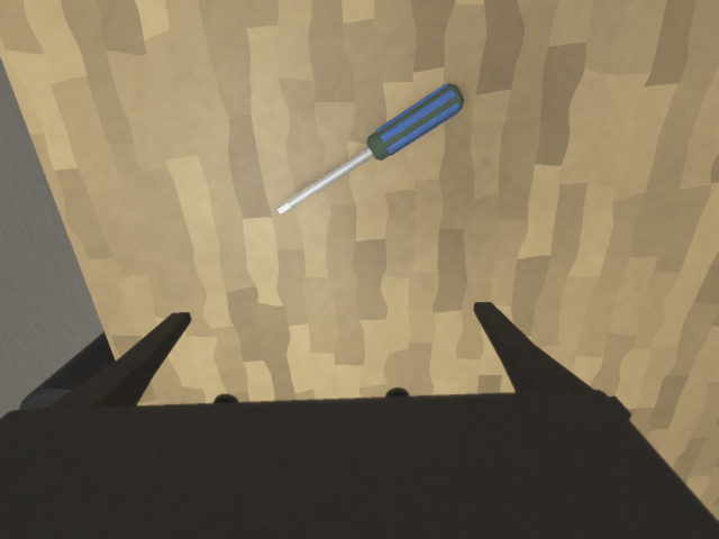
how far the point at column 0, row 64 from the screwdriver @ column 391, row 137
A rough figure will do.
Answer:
108 centimetres.
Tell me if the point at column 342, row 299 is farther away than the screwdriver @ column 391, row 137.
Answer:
Yes.
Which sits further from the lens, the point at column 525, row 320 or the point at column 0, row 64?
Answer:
The point at column 0, row 64.
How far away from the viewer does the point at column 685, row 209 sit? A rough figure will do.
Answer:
28 centimetres.
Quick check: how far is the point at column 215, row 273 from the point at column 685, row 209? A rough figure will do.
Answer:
38 centimetres.
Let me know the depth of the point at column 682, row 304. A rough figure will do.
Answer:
31 centimetres.
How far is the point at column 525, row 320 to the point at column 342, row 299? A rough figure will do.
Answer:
16 centimetres.
